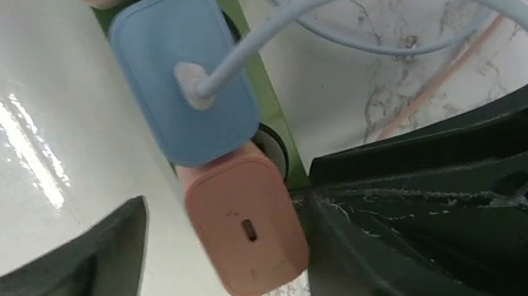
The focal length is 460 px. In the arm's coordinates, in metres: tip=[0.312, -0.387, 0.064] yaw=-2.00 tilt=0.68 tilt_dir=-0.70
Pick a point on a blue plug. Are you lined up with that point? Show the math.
Blue plug: at (178, 26)
Spot straight below the gripper: (222, 208)
Gap right in the image: about -0.015 m
Gap up in the image: about 0.056 m
Image right, in the arm's axes = (cos(yaw), sin(yaw)) = (cos(-2.00), sin(-2.00)) = (-0.416, -0.909)
Image up, in the arm's axes = (-sin(yaw), cos(yaw)) = (0.909, -0.416)
Move = gap right * image right + gap up * image up = -0.015 * (-0.416, -0.909) + 0.056 * (0.909, -0.416) = (0.057, -0.010) m
New position = tip + move = (0.312, -0.387) + (0.057, -0.010) = (0.369, -0.397) m
Length of the move = sqrt(0.057^2 + (-0.010)^2) = 0.058 m
Lined up (within 0.02 m)? 0.058 >= 0.02, so no
